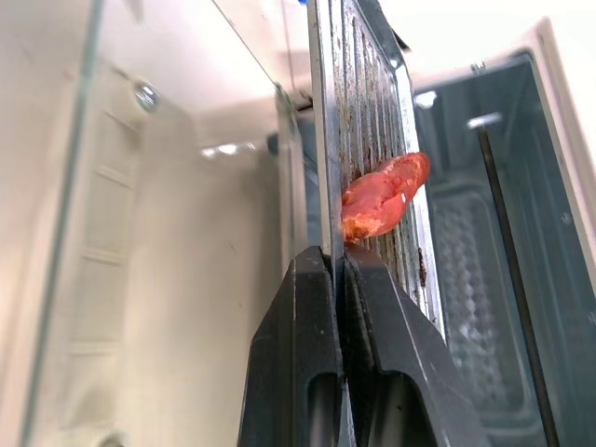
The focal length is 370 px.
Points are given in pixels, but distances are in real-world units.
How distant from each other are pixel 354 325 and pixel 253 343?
0.018 m

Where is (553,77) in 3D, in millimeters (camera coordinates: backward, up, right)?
(-200, 80, 143)

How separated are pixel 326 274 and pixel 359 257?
0.034ft

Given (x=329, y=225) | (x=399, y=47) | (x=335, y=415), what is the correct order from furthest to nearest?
(x=399, y=47) → (x=329, y=225) → (x=335, y=415)

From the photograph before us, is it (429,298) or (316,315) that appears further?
(429,298)

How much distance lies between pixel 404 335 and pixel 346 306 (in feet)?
0.046

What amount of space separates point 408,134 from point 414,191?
106 mm

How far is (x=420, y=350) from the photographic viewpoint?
60 millimetres

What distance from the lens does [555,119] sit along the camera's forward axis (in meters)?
0.199

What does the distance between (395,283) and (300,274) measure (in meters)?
0.019

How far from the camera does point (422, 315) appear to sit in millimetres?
67

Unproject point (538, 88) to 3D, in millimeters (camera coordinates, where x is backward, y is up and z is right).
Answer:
(-207, 77, 140)

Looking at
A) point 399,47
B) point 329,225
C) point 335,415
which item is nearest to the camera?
point 335,415

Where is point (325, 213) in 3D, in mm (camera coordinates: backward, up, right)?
(-89, 2, 8)

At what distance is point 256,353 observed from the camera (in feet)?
0.207

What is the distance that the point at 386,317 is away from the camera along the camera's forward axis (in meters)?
0.065

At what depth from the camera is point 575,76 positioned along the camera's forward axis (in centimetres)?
19.3

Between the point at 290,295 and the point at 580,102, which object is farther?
the point at 580,102

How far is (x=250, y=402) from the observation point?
0.190ft

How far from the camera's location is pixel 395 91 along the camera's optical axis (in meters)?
0.214

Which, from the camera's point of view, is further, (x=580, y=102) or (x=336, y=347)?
(x=580, y=102)

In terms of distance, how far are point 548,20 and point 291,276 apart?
0.736ft

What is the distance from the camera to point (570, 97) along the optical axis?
0.193 meters
